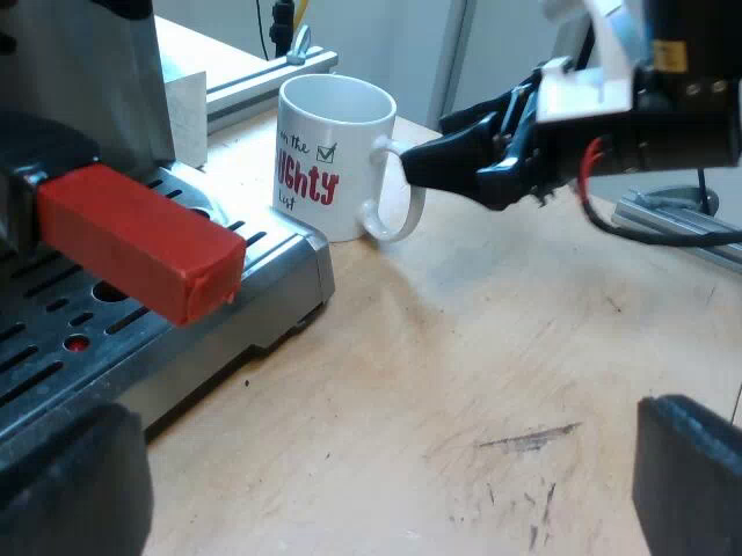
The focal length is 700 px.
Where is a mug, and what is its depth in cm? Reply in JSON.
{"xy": [336, 156], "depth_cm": 46.5}
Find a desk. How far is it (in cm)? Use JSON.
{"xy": [499, 348], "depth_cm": 44.7}
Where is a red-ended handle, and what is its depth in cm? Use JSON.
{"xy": [139, 238], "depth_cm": 15.3}
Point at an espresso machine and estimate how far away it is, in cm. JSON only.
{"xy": [70, 81], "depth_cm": 36.7}
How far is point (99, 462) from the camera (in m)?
0.102
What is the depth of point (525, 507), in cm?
35.3
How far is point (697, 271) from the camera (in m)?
0.562
